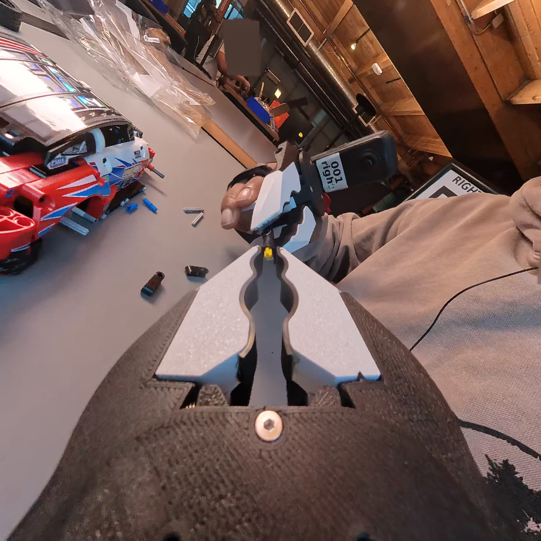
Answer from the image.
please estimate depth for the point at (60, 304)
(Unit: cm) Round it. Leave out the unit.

13

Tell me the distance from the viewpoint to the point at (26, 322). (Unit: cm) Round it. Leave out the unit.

12

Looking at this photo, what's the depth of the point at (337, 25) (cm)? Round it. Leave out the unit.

480

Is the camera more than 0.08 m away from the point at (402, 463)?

nope

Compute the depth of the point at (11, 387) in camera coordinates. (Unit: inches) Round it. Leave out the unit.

4

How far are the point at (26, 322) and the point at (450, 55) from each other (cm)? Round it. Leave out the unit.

468

